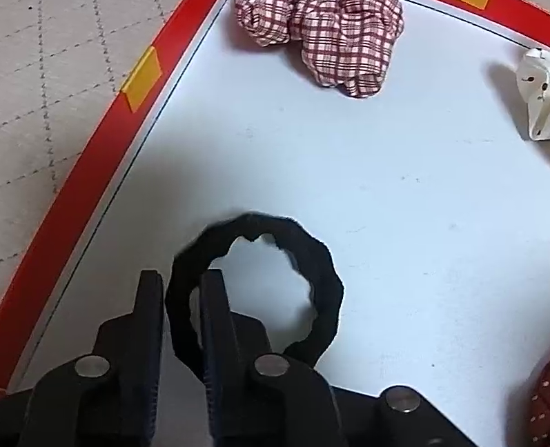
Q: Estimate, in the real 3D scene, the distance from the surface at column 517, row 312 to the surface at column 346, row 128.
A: They're about 10.5 centimetres apart.
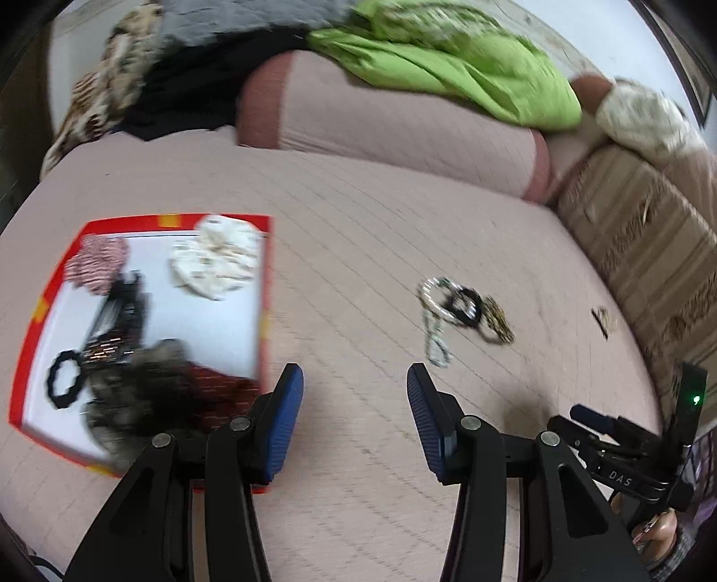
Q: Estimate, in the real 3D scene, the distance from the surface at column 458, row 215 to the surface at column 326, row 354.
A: They're about 34.9 centimetres apart.
